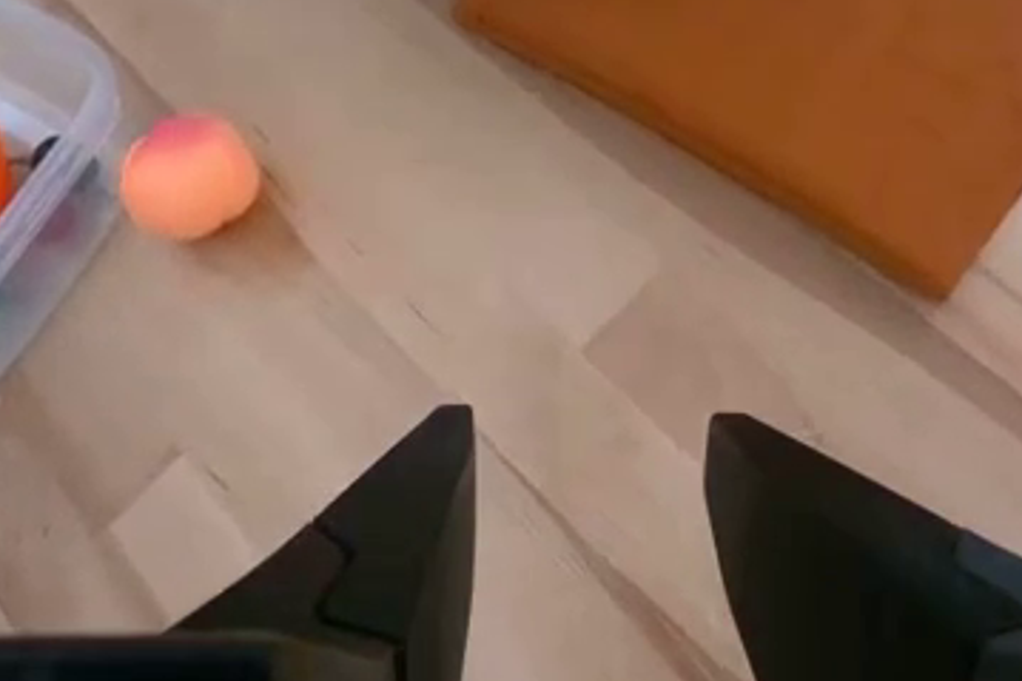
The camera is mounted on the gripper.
Does the peach-pink ball measure wider than 28mm? (Y/N)
Answer:
Y.
Keeping the camera still, which direction would the peach-pink ball have to move to be centred left-to-right in the image? Answer left or right.
Answer:
Right.
